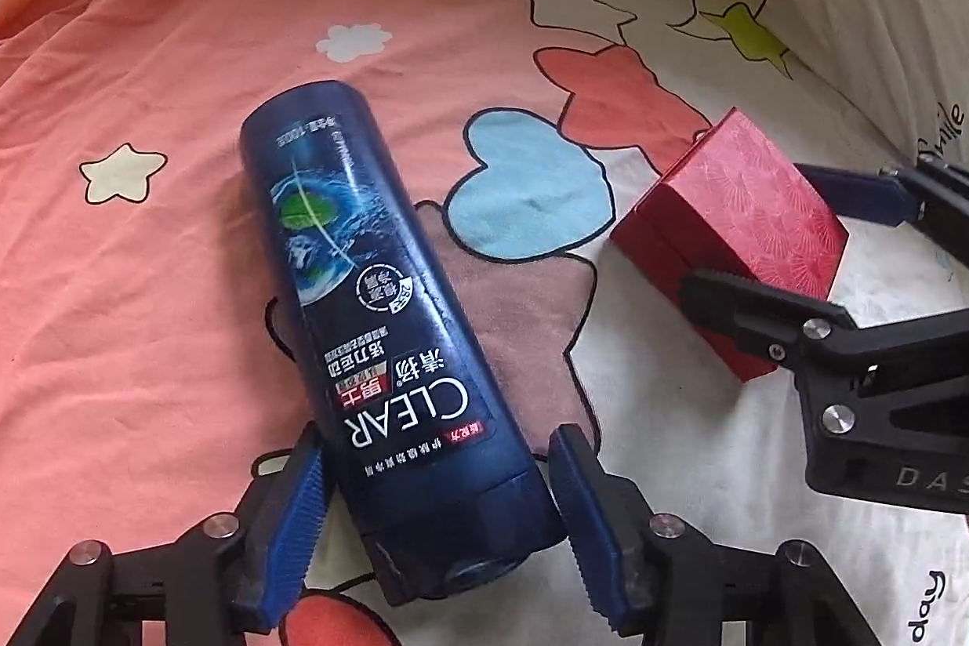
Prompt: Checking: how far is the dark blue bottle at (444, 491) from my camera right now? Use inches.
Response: 3.7 in.

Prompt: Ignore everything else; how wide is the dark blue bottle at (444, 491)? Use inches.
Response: 1.5 in.

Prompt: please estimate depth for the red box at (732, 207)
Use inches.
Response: 4.6 in.

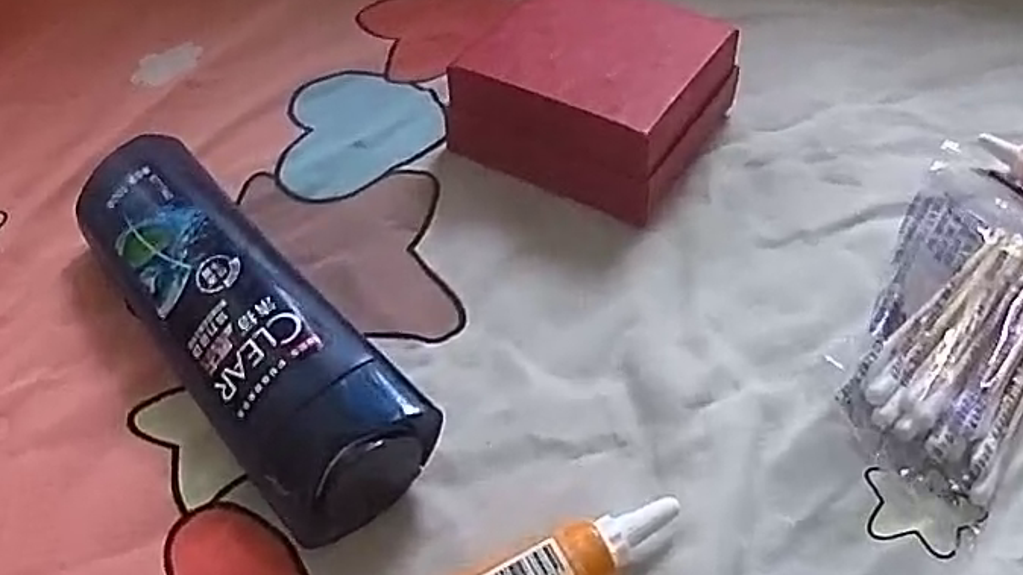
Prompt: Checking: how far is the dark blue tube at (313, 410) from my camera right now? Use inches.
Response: 7.6 in.

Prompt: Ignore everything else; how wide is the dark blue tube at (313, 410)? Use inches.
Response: 1.5 in.

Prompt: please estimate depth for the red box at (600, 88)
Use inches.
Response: 9.3 in.

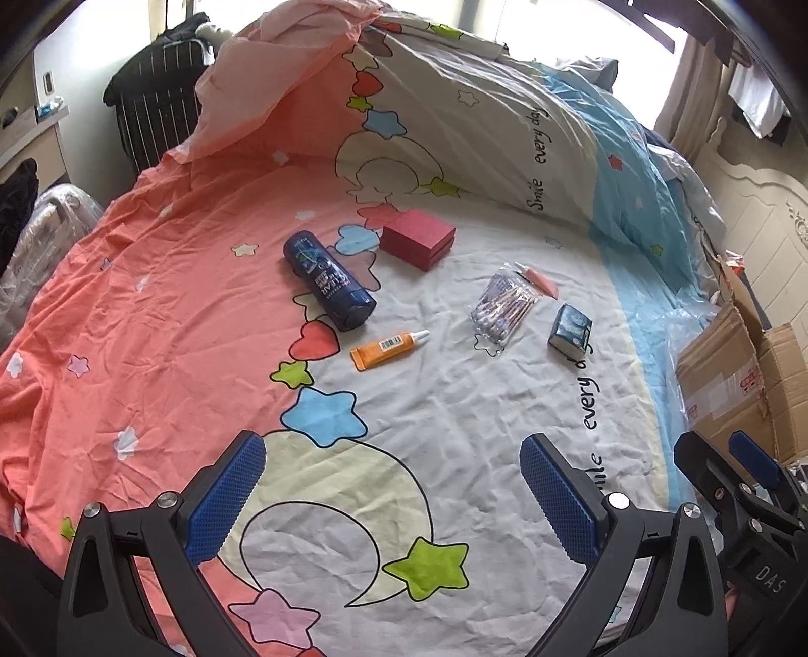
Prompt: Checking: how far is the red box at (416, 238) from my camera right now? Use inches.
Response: 12.6 in.

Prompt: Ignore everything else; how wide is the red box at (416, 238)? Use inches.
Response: 2.9 in.

